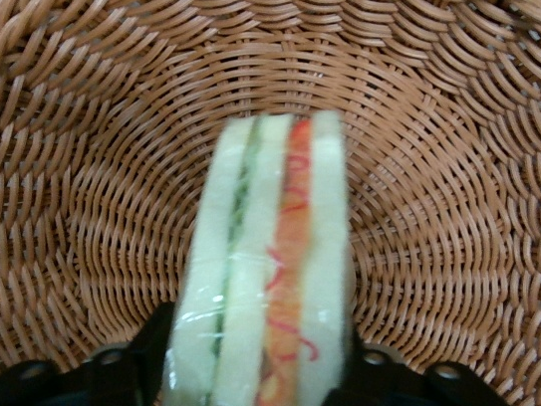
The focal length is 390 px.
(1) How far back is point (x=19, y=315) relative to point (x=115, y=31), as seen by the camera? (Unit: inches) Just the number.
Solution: 1.5
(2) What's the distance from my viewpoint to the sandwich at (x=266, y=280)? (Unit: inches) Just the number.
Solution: 4.9
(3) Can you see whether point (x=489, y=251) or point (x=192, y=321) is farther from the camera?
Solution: point (x=489, y=251)
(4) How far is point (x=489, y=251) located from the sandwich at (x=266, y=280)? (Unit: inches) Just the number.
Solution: 4.4
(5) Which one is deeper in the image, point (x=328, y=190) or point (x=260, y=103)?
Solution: point (x=260, y=103)
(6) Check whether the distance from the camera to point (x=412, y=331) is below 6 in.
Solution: no
